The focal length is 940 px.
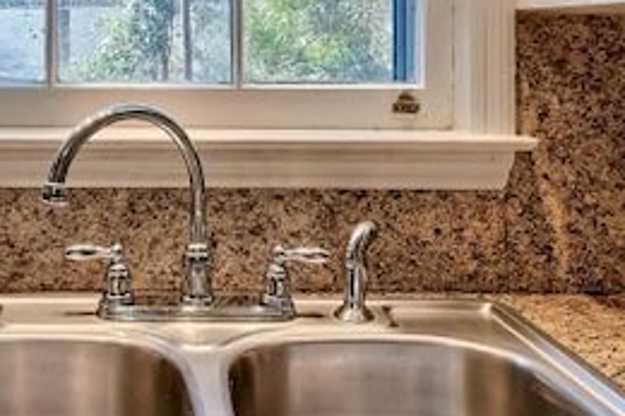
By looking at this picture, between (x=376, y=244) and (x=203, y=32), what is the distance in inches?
15.9

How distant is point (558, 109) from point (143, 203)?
593 millimetres

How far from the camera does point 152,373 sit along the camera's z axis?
1.14 meters

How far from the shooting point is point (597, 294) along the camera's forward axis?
4.49 ft

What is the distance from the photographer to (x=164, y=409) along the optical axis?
1119 mm

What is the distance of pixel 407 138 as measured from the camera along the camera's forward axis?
1314 mm

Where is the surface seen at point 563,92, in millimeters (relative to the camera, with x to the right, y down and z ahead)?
(349, -163, 1335)

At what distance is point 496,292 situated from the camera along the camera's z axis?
53.5 inches

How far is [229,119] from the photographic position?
138 cm

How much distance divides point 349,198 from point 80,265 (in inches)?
15.2

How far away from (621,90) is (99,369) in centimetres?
79

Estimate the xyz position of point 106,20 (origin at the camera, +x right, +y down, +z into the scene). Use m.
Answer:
(-0.31, -0.28, 1.37)

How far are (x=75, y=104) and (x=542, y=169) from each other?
26.5 inches

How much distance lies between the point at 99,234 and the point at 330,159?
1.10ft

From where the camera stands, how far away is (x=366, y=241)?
122 cm

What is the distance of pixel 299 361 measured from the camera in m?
1.19

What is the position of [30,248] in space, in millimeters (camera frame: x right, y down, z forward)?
(-390, 56, 1293)

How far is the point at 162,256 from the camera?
4.29 feet
